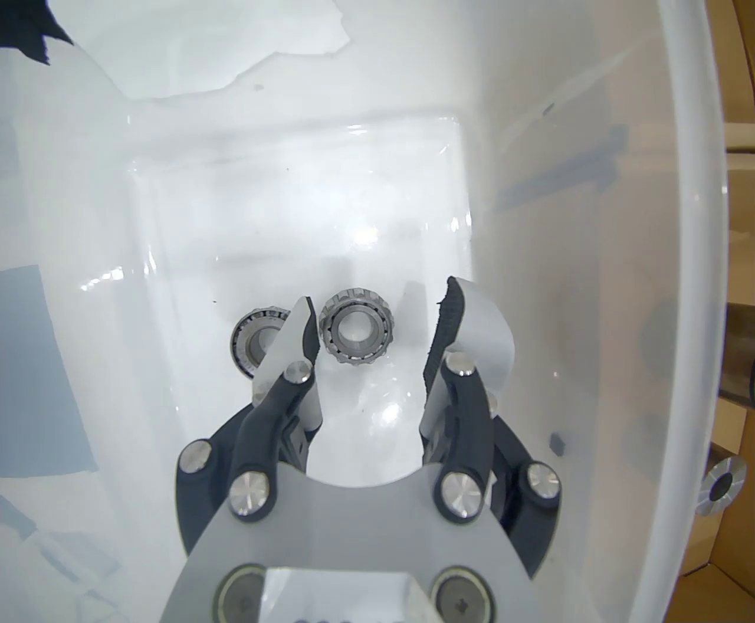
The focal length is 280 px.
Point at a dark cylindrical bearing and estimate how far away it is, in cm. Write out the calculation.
Position in the image: (355, 321)
Opposite edges: (356, 288), (356, 364)
Size in the image = 364 − 288 = 76 px
True size ≈ 3.8 cm
Depth = focal length × true size / size in the image = 280 × 3.8 / 76 = 14.0 cm
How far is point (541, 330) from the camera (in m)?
0.111
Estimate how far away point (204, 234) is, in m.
0.140
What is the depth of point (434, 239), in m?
0.146
